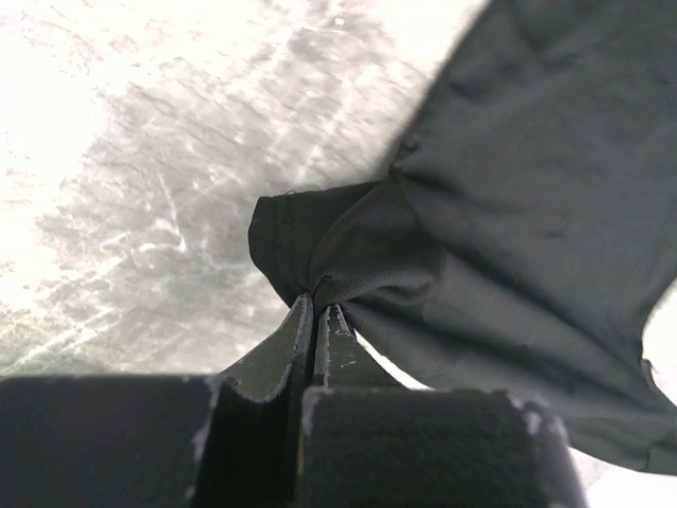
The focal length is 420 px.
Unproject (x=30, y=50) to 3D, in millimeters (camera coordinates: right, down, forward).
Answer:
(-128, -86, 171)

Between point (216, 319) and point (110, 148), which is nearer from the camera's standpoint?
point (110, 148)

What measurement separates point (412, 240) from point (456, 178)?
57 mm

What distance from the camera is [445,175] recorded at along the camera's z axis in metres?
0.29

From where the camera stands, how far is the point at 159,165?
211mm

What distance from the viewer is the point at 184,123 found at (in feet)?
0.68

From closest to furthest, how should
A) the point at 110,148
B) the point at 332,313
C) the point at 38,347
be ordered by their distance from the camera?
the point at 332,313, the point at 110,148, the point at 38,347

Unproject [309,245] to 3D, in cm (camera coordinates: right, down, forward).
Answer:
(-1.5, -0.7, 23.2)

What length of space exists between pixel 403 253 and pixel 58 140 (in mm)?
193

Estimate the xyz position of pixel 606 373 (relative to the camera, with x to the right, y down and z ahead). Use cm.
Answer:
(27.9, 12.0, 42.4)

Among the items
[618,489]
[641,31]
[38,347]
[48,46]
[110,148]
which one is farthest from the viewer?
[618,489]

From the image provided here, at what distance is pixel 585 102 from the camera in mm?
307

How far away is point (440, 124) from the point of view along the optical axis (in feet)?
0.87

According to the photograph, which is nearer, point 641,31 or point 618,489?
point 641,31

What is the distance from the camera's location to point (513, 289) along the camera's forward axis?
1.153 feet

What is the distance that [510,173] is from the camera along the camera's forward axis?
31.1 cm

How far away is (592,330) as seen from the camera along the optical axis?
41.4 cm

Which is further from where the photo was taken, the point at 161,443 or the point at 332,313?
the point at 332,313

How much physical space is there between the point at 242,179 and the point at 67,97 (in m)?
0.09

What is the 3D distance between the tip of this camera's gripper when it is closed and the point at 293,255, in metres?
0.09

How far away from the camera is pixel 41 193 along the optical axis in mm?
196

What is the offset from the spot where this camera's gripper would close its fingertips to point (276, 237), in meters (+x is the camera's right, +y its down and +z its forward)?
(-0.028, -0.028, 0.085)

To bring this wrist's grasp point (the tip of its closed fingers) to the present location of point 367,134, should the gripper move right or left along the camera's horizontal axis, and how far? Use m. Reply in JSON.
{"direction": "right", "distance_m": 0.024}

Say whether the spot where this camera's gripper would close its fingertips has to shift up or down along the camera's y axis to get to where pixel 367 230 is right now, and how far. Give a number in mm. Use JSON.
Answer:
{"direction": "up", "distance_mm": 34}

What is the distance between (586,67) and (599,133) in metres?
0.06

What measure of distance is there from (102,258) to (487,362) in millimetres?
292

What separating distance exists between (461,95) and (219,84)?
0.15m
